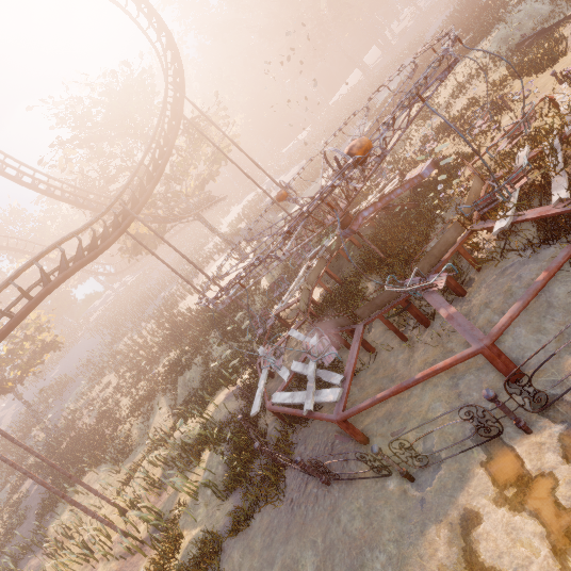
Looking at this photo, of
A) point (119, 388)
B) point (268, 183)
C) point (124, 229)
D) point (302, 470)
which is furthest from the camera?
point (268, 183)

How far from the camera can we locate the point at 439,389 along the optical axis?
272 inches

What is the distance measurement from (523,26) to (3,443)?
54934 mm

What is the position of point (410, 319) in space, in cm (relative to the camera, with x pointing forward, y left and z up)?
(932, -330, -86)

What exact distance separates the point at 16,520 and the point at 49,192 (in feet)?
71.3

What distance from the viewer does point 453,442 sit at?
19.5 ft

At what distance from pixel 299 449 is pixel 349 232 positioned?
6338 mm

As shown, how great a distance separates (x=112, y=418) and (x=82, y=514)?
7.38 meters

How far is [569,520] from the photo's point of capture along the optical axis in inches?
167

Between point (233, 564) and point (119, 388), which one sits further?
point (119, 388)

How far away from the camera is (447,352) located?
24.6ft

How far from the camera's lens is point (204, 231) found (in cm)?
6279

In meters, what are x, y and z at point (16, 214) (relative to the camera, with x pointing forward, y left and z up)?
(62.66, 52.15, 13.82)

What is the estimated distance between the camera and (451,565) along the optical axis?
15.8ft

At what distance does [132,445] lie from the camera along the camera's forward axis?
20638 millimetres

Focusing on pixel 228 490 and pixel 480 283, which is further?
pixel 228 490

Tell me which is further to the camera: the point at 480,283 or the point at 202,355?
the point at 202,355

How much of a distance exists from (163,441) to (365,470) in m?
13.2

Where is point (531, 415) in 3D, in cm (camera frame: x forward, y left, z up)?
(531, -359, -190)

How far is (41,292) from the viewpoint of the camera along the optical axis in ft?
43.2

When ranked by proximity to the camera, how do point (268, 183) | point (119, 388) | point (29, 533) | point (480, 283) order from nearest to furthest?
point (480, 283) < point (29, 533) < point (119, 388) < point (268, 183)

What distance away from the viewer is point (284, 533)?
7.40 metres

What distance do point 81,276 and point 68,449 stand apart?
57.3 m
